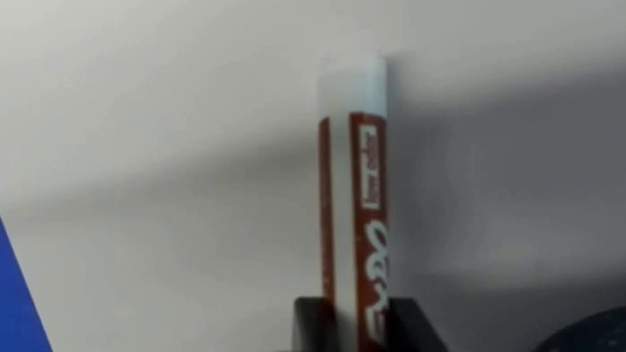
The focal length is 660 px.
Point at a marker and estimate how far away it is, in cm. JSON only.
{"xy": [351, 79], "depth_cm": 16.6}
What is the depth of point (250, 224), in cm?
20.0
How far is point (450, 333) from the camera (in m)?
0.21
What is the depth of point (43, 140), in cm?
19.6
